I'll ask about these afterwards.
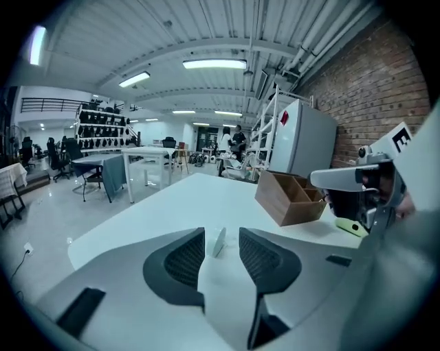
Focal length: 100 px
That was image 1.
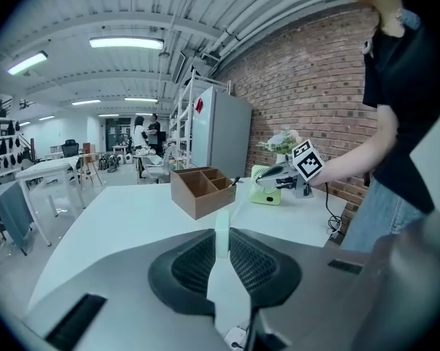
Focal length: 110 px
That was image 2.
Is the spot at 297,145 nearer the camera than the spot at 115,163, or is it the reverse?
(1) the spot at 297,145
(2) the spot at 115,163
(1) the spot at 297,145
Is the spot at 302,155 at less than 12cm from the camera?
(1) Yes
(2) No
(2) No
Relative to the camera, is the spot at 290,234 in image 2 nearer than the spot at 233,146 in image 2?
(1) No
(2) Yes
(2) Yes
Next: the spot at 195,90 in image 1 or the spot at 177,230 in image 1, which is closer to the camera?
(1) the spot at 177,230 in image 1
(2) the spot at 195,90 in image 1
(1) the spot at 177,230 in image 1
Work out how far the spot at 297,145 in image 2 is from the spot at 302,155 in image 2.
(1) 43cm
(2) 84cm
(1) 43cm
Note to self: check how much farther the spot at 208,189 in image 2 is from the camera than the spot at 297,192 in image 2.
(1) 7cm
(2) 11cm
(2) 11cm
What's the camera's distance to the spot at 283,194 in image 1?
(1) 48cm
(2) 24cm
(2) 24cm
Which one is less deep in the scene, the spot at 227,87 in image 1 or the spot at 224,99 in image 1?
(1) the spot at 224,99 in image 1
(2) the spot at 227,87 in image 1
(2) the spot at 227,87 in image 1
